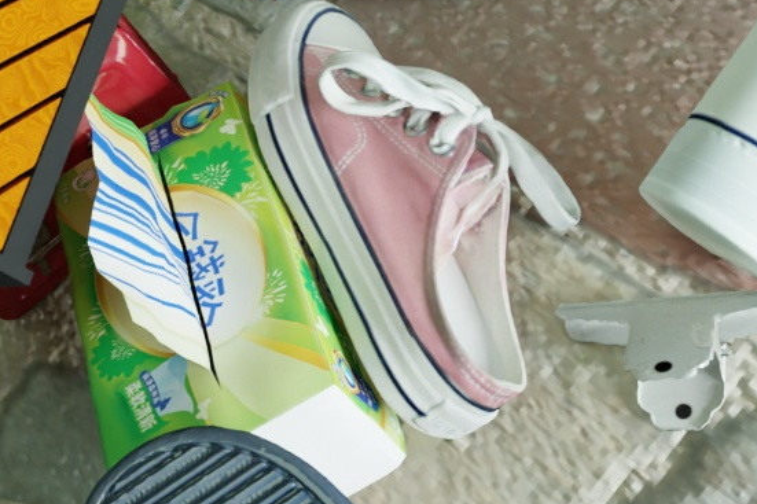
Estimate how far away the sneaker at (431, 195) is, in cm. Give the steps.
Edge pixels: (294, 7), (492, 420)
True size across the line of sight: about 20.2 cm
Apparent size = sqrt((492 - 294)^2 + (420 - 7)^2) = 458 px
Focal length: about 1260 px
Depth = focal length * true size / apparent size = 1260 * 20.2 / 458 = 55.6 cm
